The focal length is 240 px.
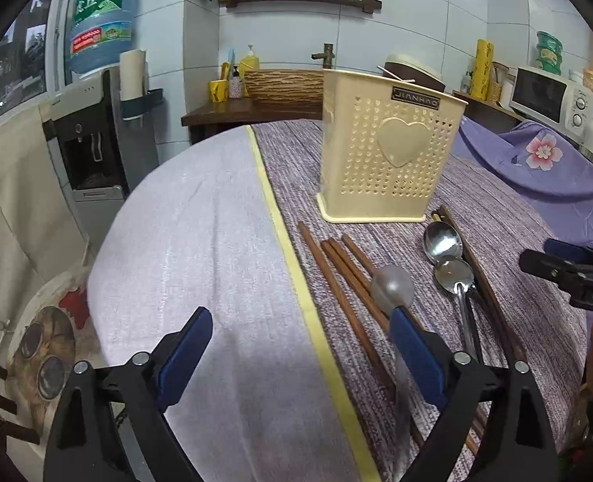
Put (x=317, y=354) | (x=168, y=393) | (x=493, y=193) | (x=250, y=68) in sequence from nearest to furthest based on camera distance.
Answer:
1. (x=168, y=393)
2. (x=317, y=354)
3. (x=493, y=193)
4. (x=250, y=68)

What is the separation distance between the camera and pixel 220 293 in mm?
178

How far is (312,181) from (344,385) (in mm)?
257

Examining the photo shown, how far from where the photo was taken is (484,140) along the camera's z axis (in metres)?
0.62

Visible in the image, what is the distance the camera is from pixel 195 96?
78.4 cm

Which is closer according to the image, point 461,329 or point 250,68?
point 461,329

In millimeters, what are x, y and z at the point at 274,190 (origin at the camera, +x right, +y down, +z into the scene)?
(-27, -64, 300)

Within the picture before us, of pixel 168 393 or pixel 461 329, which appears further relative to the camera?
pixel 461 329

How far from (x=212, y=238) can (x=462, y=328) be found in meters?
0.24

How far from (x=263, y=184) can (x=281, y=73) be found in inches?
23.08

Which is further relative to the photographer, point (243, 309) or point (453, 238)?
point (453, 238)

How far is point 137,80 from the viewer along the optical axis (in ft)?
1.60

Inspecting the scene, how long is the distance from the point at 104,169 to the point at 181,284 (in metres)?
0.77

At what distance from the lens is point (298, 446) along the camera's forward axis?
0.320ft

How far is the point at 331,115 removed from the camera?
192 mm

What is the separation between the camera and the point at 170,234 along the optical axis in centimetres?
22.8

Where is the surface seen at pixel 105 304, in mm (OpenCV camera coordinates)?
(-168, 55, 157)

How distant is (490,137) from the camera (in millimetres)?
621

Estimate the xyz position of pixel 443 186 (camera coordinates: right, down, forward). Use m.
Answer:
(0.248, -0.093, 0.347)

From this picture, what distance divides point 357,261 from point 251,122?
0.72 meters

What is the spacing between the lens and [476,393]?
45mm

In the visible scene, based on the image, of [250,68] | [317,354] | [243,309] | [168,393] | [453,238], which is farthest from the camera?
[250,68]

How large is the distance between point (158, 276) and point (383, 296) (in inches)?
7.32
